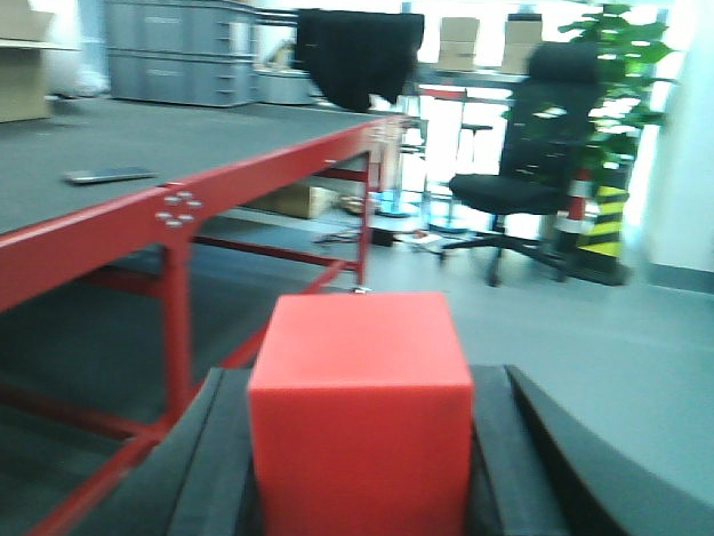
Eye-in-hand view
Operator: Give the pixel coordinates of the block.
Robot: [359, 413]
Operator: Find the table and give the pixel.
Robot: [95, 240]
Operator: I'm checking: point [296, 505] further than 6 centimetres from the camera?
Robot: yes
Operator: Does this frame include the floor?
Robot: yes
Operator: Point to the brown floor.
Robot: not in the image
